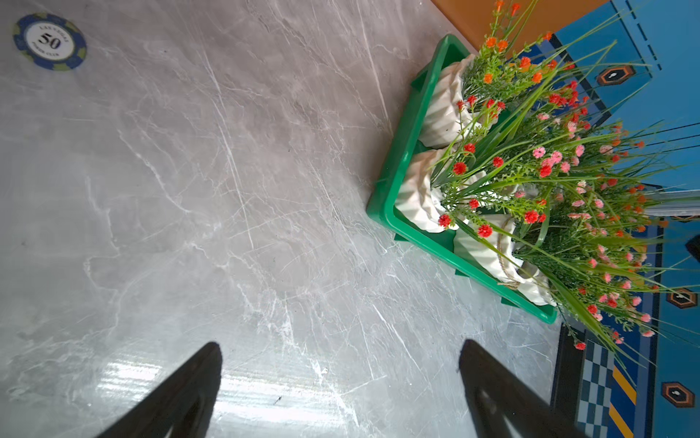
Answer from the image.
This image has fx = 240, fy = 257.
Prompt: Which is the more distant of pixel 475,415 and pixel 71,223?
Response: pixel 71,223

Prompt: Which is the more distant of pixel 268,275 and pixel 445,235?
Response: pixel 445,235

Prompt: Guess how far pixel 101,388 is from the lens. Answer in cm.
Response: 20.0 cm

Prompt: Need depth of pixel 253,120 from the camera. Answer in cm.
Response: 25.9 cm

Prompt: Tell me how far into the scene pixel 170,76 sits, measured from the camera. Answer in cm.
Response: 22.8 cm

